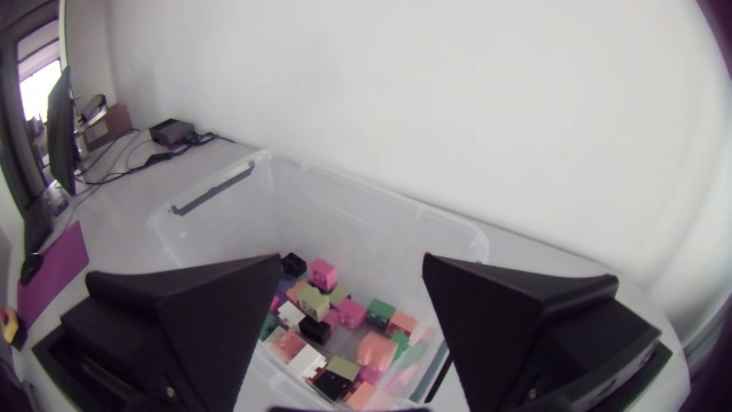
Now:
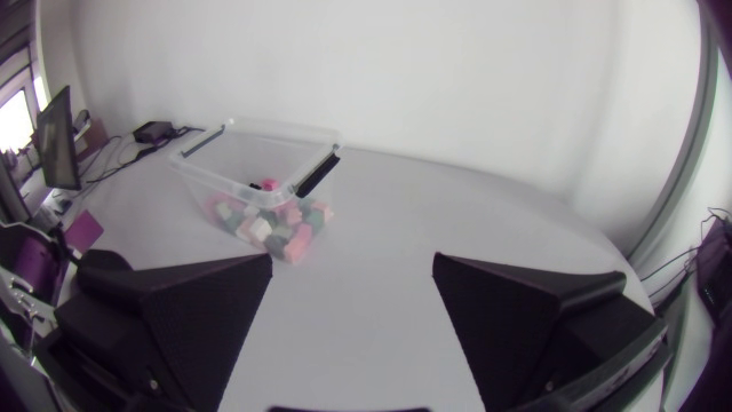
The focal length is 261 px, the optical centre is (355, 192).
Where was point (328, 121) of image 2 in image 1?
[406, 164]
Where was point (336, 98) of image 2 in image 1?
[425, 135]
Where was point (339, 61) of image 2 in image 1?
[438, 81]
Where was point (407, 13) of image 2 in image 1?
[546, 32]
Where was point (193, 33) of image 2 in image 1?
[229, 17]
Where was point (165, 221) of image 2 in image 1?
hidden
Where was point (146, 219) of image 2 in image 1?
[138, 267]
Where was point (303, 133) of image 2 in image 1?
[404, 214]
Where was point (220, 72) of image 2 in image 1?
[259, 71]
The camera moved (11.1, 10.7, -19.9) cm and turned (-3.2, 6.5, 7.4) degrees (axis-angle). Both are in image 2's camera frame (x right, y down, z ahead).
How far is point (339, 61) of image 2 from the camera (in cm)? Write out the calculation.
Same point in image 1: (438, 81)
Lens distortion: too large to triangulate
Depth by eye ≈ 60.1 cm
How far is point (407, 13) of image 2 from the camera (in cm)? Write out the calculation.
Same point in image 1: (546, 32)
Lens distortion: too large to triangulate
Depth by eye ≈ 47.5 cm
